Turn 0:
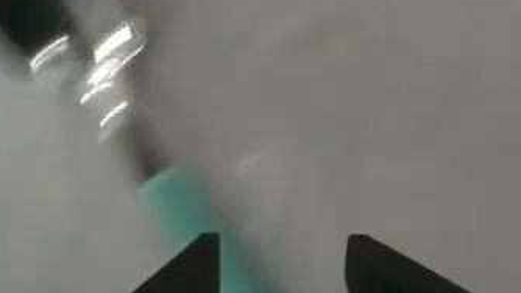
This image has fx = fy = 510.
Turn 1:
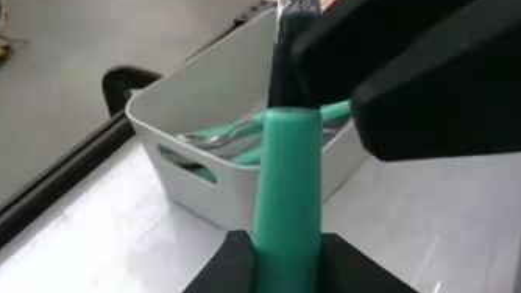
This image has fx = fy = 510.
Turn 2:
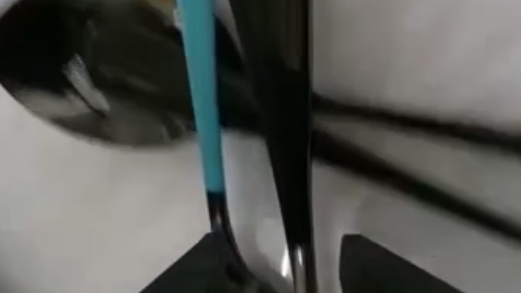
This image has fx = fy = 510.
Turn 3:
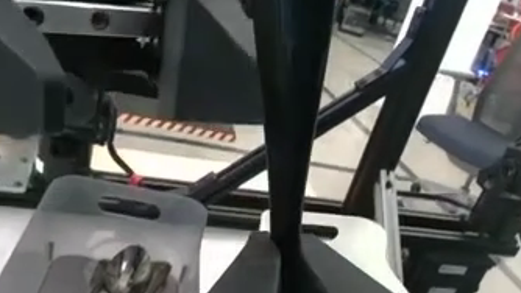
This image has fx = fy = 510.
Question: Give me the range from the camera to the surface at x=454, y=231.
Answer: 71.0 cm

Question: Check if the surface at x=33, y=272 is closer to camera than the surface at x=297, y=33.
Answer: nope

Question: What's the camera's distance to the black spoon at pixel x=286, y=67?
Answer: 8.6 cm

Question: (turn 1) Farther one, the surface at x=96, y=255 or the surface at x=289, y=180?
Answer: the surface at x=96, y=255

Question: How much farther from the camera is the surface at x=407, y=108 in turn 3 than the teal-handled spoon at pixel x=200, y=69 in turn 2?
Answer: 47.2 cm

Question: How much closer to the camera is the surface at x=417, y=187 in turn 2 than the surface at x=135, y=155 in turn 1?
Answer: 34.3 cm

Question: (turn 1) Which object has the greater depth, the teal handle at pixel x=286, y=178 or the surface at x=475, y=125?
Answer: the teal handle at pixel x=286, y=178

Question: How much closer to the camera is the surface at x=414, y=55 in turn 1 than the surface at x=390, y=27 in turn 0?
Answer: 6.7 cm

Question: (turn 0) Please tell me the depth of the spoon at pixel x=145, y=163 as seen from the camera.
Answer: 14.8 cm

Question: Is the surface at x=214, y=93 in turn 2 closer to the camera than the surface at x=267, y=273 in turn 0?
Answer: yep

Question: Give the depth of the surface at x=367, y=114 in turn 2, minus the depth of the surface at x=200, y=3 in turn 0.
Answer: -2.6 cm

